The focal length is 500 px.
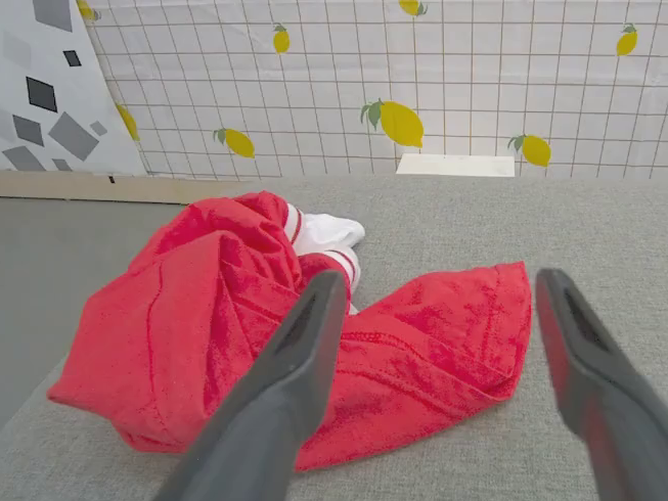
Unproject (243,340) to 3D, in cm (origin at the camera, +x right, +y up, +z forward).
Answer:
(-3.7, -3.8, 21.8)

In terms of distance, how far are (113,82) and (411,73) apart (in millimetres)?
606

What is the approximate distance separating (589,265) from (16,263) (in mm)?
1192

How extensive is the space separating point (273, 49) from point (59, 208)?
0.72 metres

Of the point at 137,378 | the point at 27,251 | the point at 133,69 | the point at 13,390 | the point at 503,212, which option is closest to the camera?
the point at 137,378

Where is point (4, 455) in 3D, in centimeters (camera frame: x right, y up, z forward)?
(-17.6, -11.1, 29.5)

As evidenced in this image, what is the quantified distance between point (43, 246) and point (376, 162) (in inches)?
29.81

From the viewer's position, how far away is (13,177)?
1330 mm

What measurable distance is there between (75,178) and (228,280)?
1.20m

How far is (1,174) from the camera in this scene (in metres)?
1.33

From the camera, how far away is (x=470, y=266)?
33.1 cm

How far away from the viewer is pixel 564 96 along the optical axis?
84.4cm

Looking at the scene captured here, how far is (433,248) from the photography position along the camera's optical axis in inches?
14.03

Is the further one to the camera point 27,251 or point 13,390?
point 27,251

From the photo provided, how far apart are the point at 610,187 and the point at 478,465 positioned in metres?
0.29

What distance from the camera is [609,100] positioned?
82.4 cm

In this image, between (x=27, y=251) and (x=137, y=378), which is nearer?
(x=137, y=378)

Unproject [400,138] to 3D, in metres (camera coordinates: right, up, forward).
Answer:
(0.132, 0.223, 0.984)

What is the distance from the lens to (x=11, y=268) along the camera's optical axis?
1.15 meters

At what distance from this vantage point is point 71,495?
261 mm

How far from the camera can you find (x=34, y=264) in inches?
45.16

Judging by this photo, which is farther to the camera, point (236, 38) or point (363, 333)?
point (236, 38)

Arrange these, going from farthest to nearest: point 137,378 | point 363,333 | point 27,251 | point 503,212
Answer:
point 27,251 → point 503,212 → point 363,333 → point 137,378
